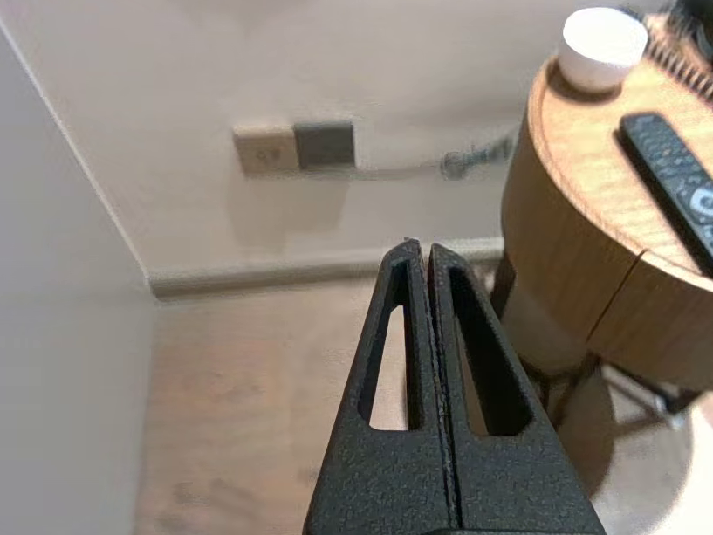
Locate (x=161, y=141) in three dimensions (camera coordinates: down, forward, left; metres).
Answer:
(-0.181, 0.837, 0.279)

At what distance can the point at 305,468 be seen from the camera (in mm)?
961

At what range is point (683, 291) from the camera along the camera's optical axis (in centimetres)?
44.2

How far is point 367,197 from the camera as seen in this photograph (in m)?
0.98

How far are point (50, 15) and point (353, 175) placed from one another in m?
0.46

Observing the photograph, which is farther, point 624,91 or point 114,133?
point 114,133

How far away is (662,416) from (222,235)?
0.85 metres

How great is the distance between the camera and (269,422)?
1.01 meters

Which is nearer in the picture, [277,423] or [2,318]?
[2,318]

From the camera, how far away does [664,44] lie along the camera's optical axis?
2.066ft

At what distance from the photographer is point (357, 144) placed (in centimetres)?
87.4

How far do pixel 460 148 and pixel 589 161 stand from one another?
15.37 inches

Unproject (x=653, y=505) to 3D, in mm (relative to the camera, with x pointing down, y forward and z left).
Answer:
(387, 893, -483)

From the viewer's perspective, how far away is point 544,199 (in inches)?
20.82

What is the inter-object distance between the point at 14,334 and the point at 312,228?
1.696 ft

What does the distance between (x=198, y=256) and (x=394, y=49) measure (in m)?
0.55

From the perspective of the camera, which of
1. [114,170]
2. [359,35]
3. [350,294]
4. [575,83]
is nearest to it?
[575,83]

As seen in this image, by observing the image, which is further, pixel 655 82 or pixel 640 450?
pixel 640 450

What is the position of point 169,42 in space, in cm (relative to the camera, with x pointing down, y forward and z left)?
(-27.3, 70.5, 22.5)

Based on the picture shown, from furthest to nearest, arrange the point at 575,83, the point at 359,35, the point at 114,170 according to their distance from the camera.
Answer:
1. the point at 114,170
2. the point at 359,35
3. the point at 575,83

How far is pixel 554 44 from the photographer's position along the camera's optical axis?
75.1 centimetres

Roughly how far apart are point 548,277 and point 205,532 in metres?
0.69

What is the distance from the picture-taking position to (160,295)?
115.5cm
